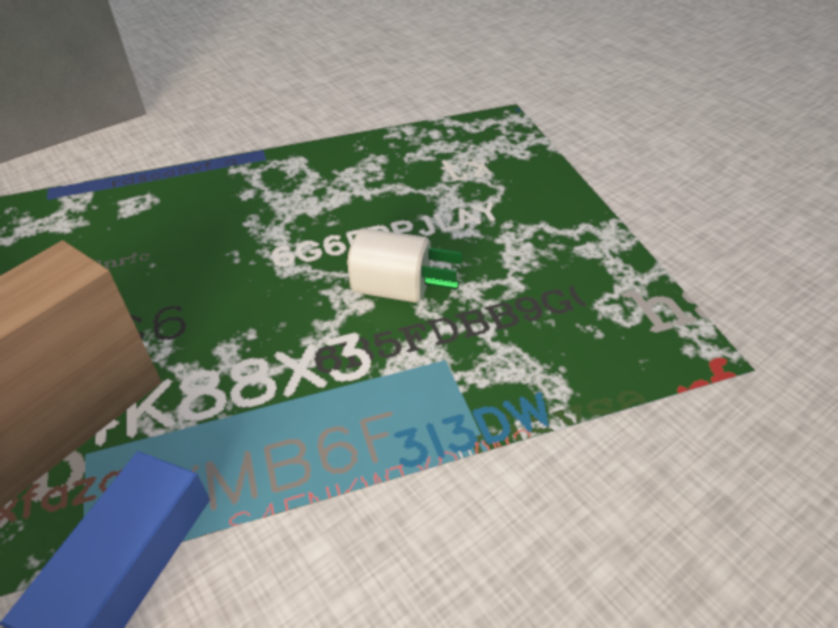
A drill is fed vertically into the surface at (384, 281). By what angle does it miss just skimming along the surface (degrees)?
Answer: 0°.
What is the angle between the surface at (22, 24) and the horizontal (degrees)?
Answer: 90°.
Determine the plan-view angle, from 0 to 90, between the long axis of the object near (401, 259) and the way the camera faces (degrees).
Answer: 76°.
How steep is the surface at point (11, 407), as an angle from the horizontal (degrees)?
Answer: 90°.
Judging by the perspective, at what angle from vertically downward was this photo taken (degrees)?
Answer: 44°.
